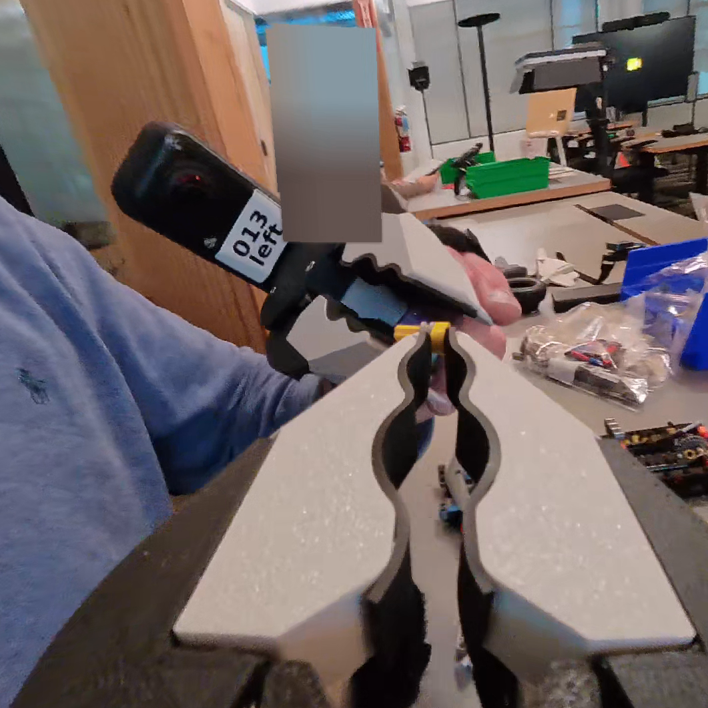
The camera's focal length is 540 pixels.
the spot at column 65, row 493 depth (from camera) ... 34.0 centimeters.
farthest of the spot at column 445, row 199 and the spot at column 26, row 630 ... The spot at column 445, row 199.
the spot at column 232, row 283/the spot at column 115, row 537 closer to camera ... The spot at column 115, row 537.
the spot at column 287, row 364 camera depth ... 23.3 centimeters.
